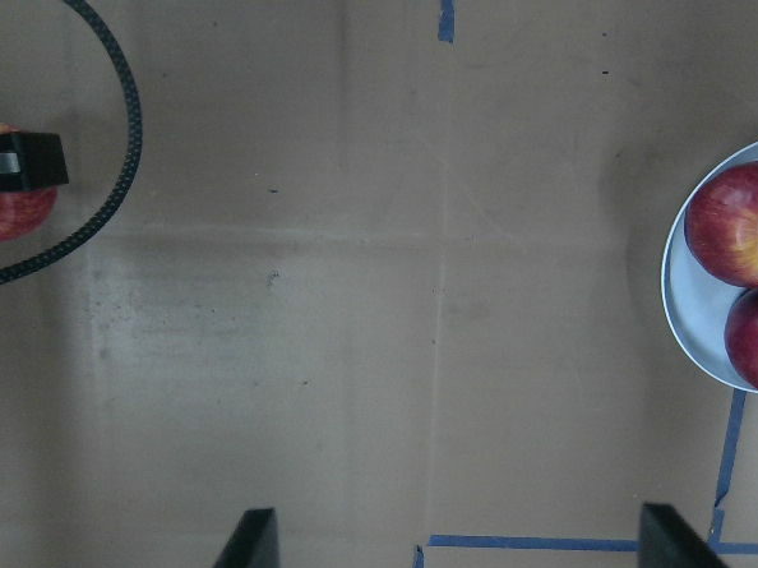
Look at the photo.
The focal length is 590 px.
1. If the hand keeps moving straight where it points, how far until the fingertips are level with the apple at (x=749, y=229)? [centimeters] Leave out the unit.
20.4
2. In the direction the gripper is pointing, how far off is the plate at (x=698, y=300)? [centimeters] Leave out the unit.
27.4
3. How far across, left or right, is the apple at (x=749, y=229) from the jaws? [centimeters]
18.8 right
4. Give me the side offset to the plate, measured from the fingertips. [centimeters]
19.3 right
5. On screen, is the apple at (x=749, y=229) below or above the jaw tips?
above
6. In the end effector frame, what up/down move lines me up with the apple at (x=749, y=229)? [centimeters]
8.4 up
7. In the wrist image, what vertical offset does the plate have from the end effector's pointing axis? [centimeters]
3.5 up
